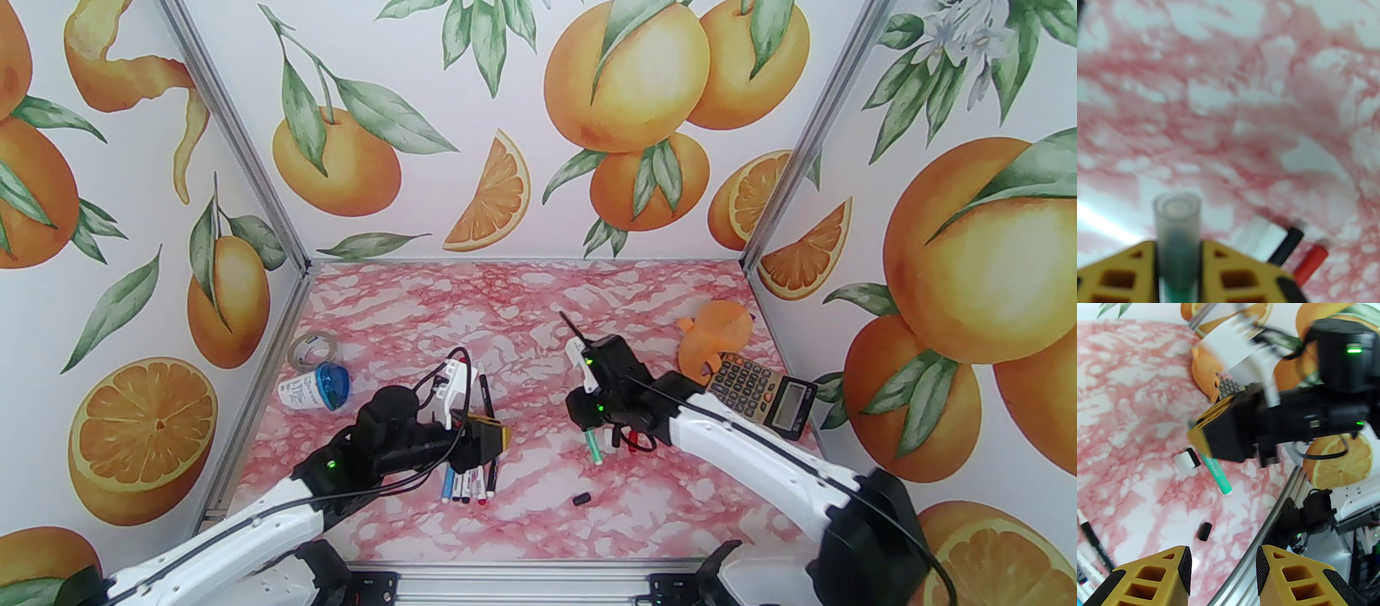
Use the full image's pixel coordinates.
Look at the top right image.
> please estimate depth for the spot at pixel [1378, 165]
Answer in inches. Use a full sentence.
The spot at pixel [1378, 165] appears at a camera distance of 8.5 inches.
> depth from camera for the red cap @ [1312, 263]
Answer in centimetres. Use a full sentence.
Relative to the camera, the red cap @ [1312, 263] sits at a depth of 20.1 centimetres.
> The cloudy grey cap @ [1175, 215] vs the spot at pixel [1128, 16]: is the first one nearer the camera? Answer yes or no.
yes
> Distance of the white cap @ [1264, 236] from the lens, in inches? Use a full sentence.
From where the picture was taken, the white cap @ [1264, 236] is about 8.0 inches away.
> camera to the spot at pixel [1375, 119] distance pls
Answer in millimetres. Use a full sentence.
From where the picture was taken, the spot at pixel [1375, 119] is about 214 millimetres away.
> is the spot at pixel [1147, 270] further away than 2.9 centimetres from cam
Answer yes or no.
yes
